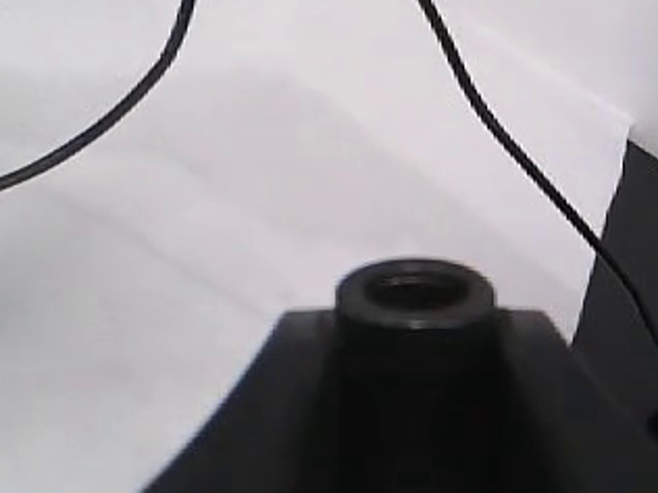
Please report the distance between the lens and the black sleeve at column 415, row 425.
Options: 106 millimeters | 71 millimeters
106 millimeters
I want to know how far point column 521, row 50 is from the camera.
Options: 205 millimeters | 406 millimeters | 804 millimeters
804 millimeters
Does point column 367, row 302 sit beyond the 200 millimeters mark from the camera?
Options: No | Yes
No
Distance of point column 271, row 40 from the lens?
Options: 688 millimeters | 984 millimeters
688 millimeters
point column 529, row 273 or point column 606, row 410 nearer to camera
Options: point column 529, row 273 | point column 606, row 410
point column 606, row 410
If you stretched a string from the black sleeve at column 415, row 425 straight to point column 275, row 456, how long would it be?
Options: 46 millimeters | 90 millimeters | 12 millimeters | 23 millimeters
23 millimeters
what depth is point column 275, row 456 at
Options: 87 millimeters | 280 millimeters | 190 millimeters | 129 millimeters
87 millimeters
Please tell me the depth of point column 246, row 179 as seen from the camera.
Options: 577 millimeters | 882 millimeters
577 millimeters
